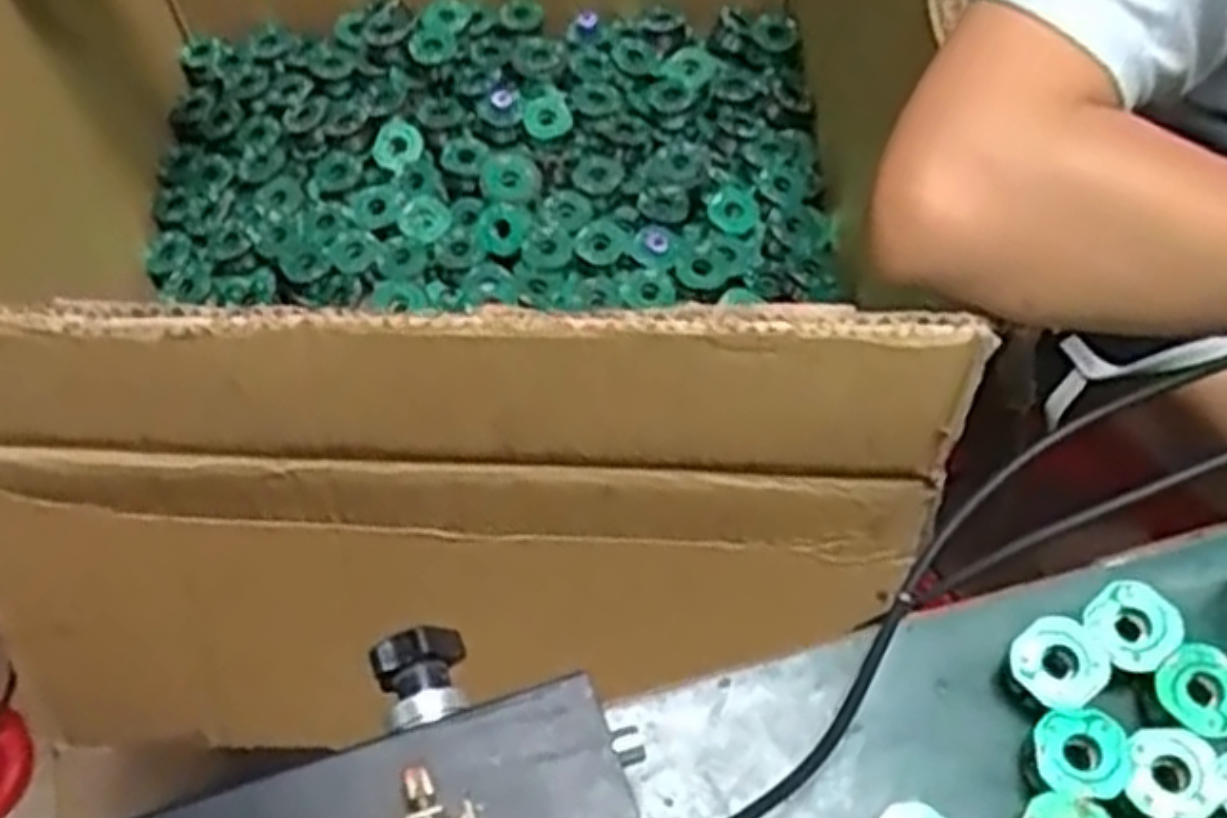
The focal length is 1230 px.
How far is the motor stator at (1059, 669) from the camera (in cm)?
43.0
